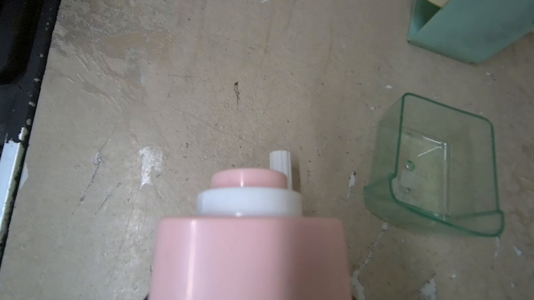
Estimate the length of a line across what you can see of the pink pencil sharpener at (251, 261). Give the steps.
True size ≈ 5.0 cm
Endpoints: (153, 261), (346, 261)
Apparent size = 346 - 153 = 193 px
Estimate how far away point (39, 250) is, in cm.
13.1
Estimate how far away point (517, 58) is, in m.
0.185
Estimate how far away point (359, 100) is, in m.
0.167
